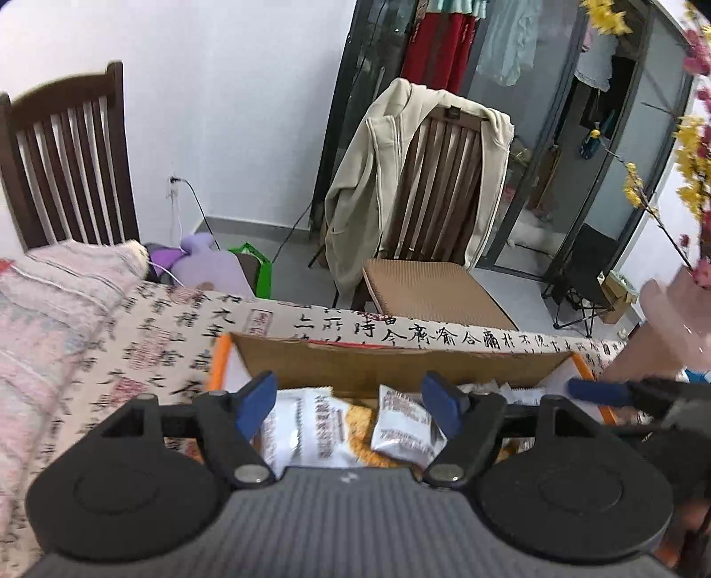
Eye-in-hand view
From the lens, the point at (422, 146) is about 85 cm away.
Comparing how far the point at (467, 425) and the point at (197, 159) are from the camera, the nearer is the point at (467, 425).
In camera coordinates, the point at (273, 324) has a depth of 31 cm.
